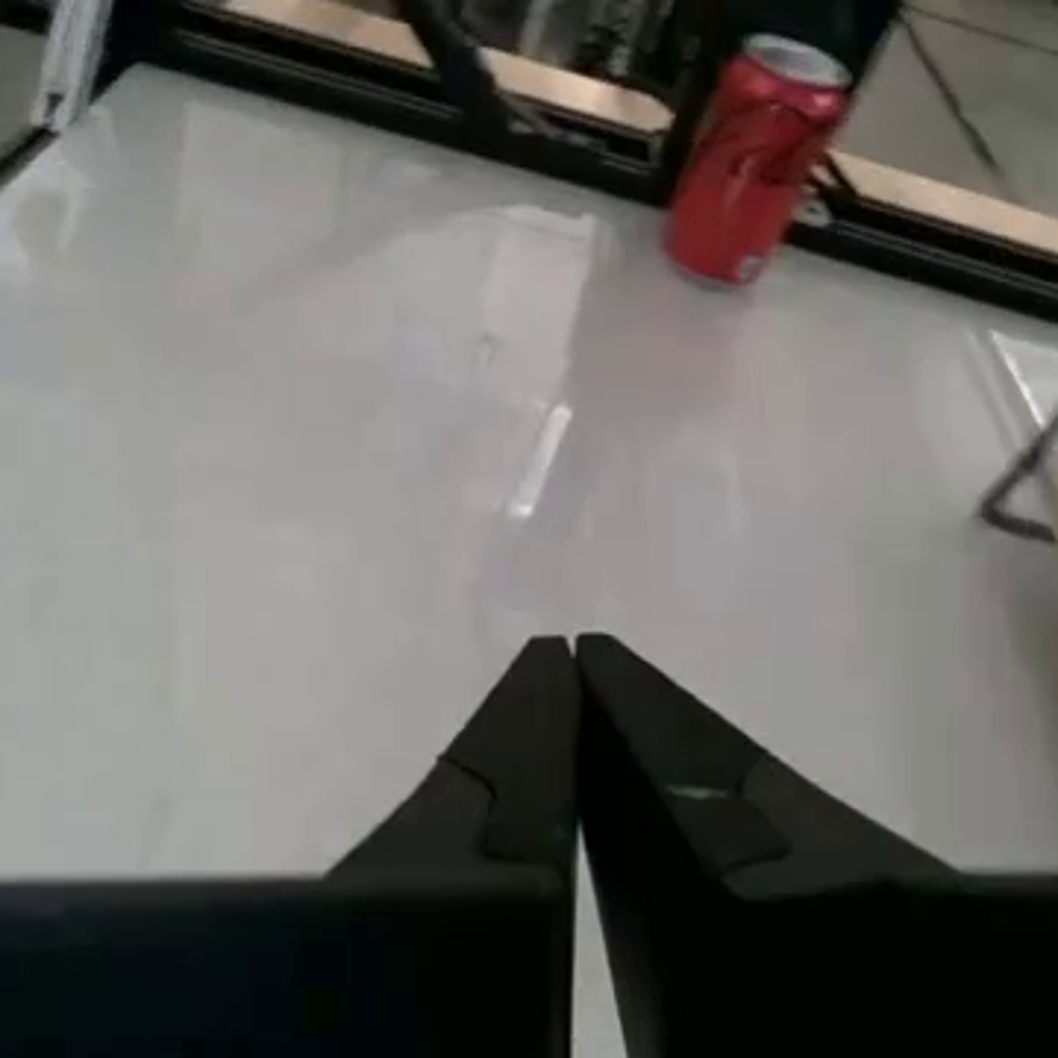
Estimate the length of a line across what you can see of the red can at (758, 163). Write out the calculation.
True size ≈ 6.7 cm
Endpoints: (698, 133), (806, 187)
Size in the image = √((806 − 698)² + (187 − 133)²) = 121 px
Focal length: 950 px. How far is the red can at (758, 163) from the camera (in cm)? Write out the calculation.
Distance from the camera = focal length × true size ÷ size in the image = 950 × 6.7 ÷ 121 = 52.6 cm
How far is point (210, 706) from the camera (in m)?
0.304
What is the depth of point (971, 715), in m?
0.378
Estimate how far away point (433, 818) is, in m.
0.065
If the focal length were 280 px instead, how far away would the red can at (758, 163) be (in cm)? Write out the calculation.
Distance from the camera = focal length × true size ÷ size in the image = 280 × 6.7 ÷ 121 = 15.5 cm
